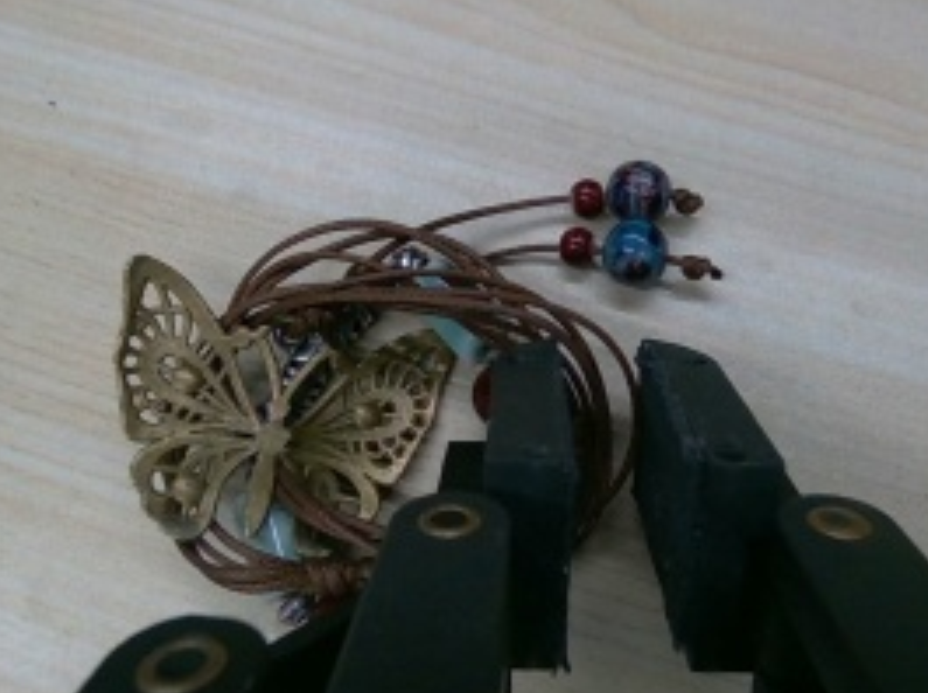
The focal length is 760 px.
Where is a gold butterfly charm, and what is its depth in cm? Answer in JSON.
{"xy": [208, 397], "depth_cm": 10.6}
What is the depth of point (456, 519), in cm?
6.8
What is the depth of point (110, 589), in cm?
11.3
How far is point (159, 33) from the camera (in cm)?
14.0
